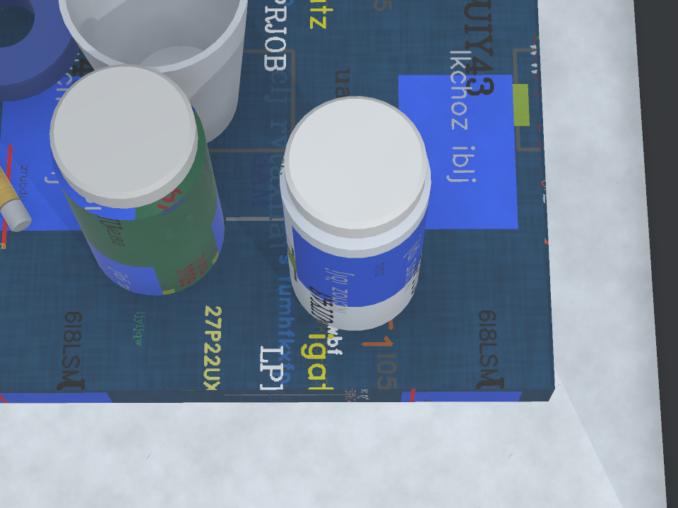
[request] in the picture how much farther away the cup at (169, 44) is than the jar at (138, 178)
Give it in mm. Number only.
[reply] 155
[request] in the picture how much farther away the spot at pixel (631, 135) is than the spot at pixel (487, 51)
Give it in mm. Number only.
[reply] 964
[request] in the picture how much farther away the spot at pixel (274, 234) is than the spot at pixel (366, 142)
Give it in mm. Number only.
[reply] 141
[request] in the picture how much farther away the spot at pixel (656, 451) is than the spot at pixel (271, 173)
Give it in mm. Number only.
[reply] 874
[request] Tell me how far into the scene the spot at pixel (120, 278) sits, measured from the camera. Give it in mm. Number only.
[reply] 736
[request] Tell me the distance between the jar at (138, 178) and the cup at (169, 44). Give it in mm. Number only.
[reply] 171
